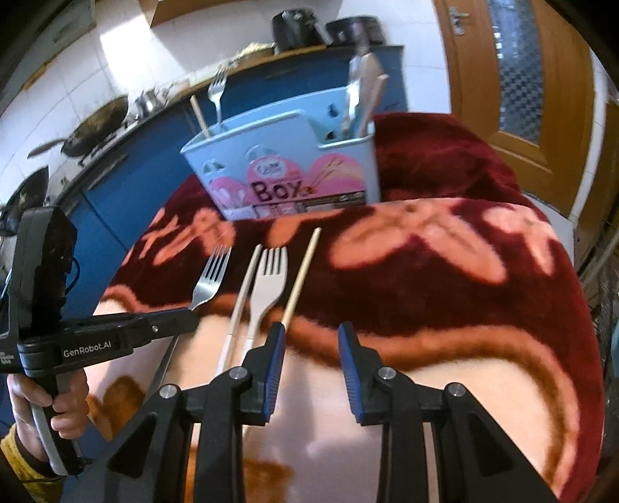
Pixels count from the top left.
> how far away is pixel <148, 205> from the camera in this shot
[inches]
22.5 inches.
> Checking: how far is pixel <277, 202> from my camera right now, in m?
0.236 metres.
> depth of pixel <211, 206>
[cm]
33.6 centimetres.
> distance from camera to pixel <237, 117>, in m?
0.219 metres.
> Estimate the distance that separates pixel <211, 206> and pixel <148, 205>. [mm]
417 millimetres.
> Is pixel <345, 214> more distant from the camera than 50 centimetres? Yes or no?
No.
